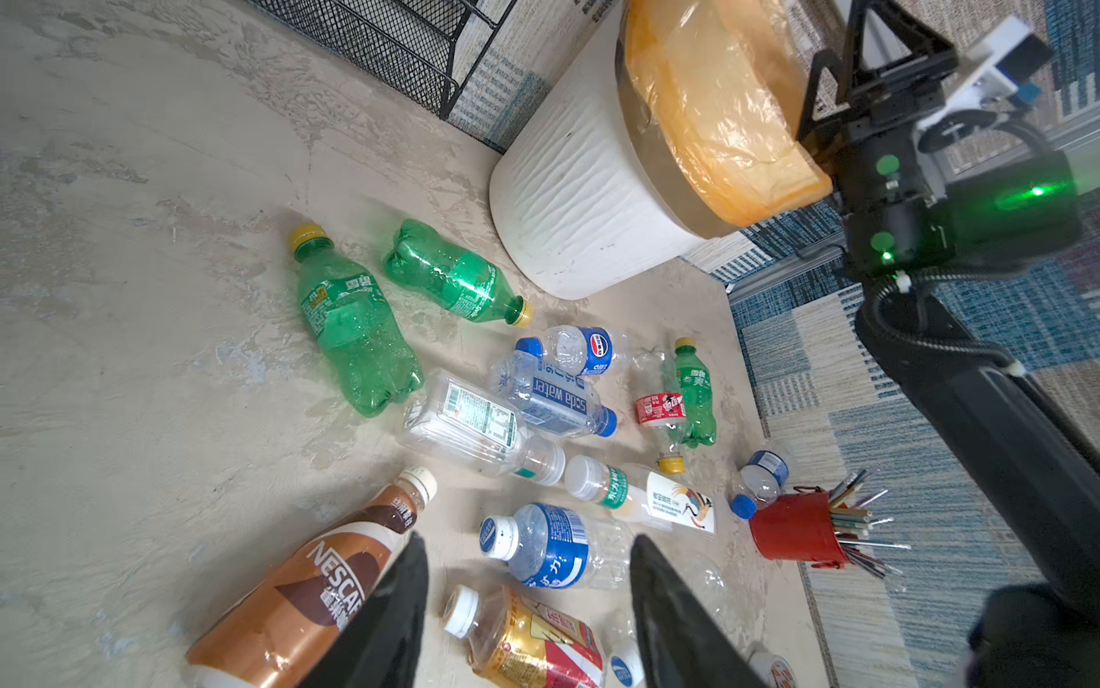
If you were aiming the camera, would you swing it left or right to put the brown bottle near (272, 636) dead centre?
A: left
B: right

A

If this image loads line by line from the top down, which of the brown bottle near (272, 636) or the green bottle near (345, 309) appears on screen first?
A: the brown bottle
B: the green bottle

B

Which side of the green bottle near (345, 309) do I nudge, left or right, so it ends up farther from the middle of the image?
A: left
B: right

B

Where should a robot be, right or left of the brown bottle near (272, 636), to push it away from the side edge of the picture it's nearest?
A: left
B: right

A

